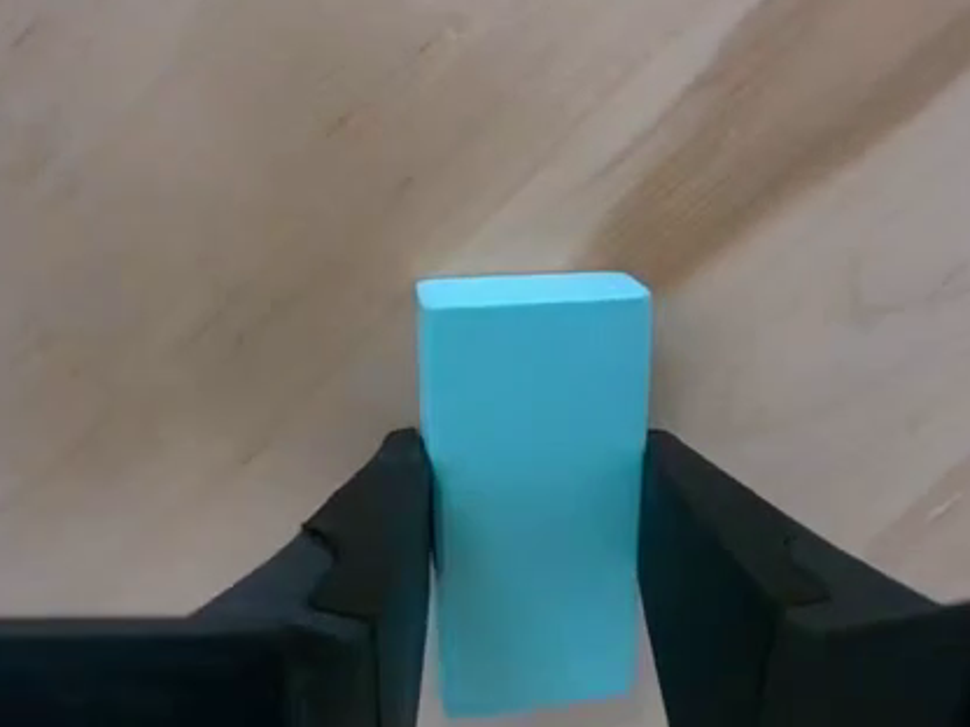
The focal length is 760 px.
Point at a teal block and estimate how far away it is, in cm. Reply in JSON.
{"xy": [537, 336], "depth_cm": 8.9}
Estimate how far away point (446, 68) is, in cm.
9.1
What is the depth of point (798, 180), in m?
0.10
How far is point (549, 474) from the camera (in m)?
0.09
